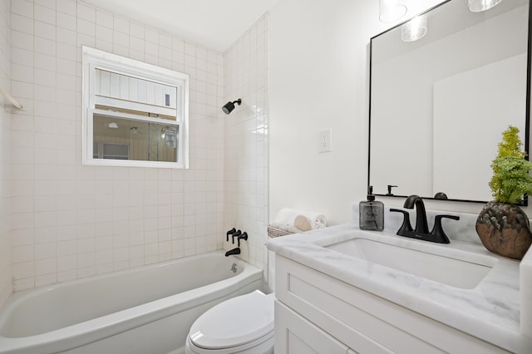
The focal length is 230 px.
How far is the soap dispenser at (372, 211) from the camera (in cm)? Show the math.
Edge pixels: (371, 185), (371, 230)
True span: about 20.1 cm
Apparent span = 230 - 185 = 45 px
Distance = focal length * true span / apparent span = 230 * 20.1 / 45 = 102.7 cm
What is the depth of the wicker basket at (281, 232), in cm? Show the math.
Edge pixels: (267, 226), (292, 233)
True span: about 16.7 cm
Apparent span = sqrt((292 - 267)^2 + (233 - 226)^2) = 26 px
Distance = focal length * true span / apparent span = 230 * 16.7 / 26 = 147.7 cm
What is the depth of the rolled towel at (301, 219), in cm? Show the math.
Edge pixels: (274, 217), (325, 226)
True span: about 31.5 cm
Apparent span = sqrt((325 - 274)^2 + (226 - 217)^2) = 52 px
Distance = focal length * true span / apparent span = 230 * 31.5 / 52 = 139.3 cm
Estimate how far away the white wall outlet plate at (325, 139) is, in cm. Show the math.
Edge pixels: (324, 129), (324, 152)
True span: about 13.9 cm
Apparent span = 152 - 129 = 23 px
Distance = focal length * true span / apparent span = 230 * 13.9 / 23 = 139.0 cm
